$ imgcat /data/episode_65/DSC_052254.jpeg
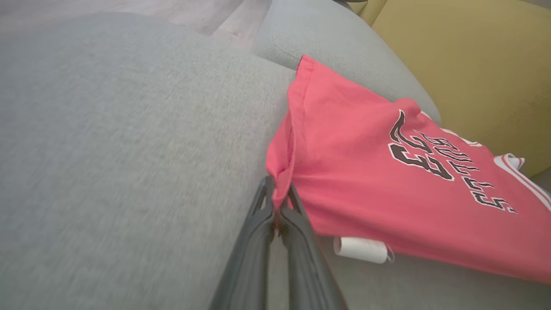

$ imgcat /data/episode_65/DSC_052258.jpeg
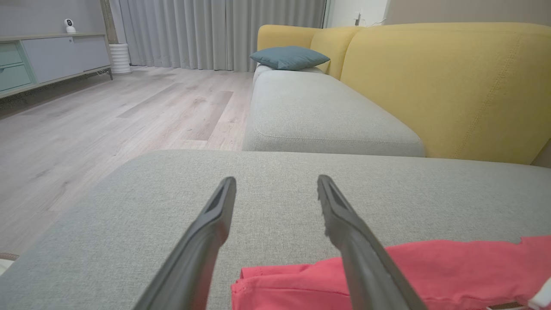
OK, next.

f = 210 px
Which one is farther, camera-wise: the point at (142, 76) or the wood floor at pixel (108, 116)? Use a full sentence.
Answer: Comparing how far the point at (142, 76) and the wood floor at pixel (108, 116) are from the camera, the farther is the point at (142, 76).
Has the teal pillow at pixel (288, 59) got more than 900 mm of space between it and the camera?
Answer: yep
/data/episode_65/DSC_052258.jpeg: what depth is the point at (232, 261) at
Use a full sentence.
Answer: Along the camera's viewing axis, the point at (232, 261) is 217 mm out.
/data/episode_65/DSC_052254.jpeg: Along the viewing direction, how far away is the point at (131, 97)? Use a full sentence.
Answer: Seen from the camera, the point at (131, 97) lies at a depth of 161 mm.
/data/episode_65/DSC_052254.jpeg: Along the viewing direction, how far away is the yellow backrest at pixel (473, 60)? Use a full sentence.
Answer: The z-distance from the camera to the yellow backrest at pixel (473, 60) is 593 mm.
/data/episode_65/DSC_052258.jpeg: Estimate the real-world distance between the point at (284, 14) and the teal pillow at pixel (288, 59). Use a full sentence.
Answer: Going straight from the point at (284, 14) to the teal pillow at pixel (288, 59) covers 2206 mm.
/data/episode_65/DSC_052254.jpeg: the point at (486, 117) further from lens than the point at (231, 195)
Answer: yep
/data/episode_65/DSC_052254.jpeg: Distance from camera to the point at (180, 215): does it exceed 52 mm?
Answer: yep
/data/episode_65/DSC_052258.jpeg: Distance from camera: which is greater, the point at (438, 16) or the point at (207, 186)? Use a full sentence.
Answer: Looking at the point at (438, 16) and the point at (207, 186), the one further back is the point at (438, 16).
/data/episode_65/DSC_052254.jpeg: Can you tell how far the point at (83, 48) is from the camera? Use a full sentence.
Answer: The depth of the point at (83, 48) is 184 mm.
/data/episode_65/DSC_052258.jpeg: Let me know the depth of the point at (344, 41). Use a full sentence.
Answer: Looking through the camera, the point at (344, 41) is about 1487 mm away.
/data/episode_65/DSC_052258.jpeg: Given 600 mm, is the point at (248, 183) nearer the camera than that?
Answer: yep
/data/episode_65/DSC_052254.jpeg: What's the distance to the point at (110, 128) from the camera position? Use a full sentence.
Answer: As far as I can tell, the point at (110, 128) is 137 mm from the camera.
